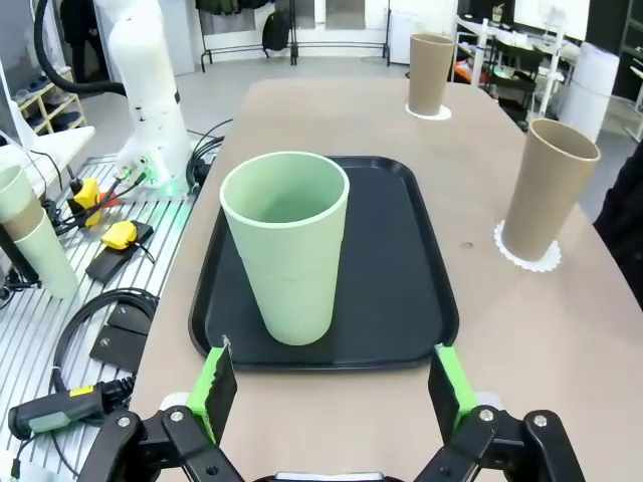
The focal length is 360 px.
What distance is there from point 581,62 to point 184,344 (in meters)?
3.137

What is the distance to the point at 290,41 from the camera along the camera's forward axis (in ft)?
11.147

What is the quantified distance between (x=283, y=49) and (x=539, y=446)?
4131 millimetres

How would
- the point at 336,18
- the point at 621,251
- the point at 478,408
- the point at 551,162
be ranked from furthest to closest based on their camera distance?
1. the point at 336,18
2. the point at 621,251
3. the point at 551,162
4. the point at 478,408

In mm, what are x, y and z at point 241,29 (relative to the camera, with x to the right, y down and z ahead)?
(-872, -2382, 3318)

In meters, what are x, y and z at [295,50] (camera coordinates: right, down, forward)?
(-0.285, -2.115, 3.411)

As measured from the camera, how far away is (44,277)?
498mm

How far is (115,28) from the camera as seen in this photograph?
1.570 ft

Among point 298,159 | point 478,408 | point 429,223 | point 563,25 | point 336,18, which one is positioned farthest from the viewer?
point 336,18

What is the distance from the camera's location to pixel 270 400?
294 mm

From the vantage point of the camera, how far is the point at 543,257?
0.402 m

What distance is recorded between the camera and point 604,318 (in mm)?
333

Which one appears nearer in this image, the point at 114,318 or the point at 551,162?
the point at 551,162

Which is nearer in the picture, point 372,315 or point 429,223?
point 372,315

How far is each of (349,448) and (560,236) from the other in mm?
396

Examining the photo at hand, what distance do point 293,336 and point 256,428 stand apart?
8.9 cm

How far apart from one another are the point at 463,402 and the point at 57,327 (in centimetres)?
65.2

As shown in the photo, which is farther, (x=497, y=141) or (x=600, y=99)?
(x=600, y=99)

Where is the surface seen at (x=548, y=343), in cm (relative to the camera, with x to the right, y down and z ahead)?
(23.4, 9.6, 31.8)

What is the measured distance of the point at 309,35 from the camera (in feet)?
11.120

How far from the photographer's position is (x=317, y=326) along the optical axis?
318mm

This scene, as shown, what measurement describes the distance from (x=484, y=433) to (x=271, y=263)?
0.178 m

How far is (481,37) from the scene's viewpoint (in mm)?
2270
